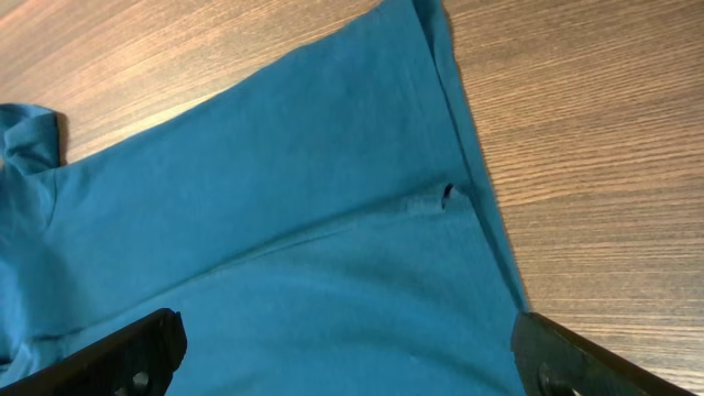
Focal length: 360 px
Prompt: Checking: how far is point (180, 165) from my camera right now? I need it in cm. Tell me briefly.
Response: Approximately 36.1 cm.

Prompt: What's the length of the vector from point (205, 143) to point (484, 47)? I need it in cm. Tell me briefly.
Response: Somewhere around 26.2 cm.

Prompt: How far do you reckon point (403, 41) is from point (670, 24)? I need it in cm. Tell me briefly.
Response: Approximately 16.3 cm.

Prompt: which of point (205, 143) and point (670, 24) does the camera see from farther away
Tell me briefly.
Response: Probably point (205, 143).

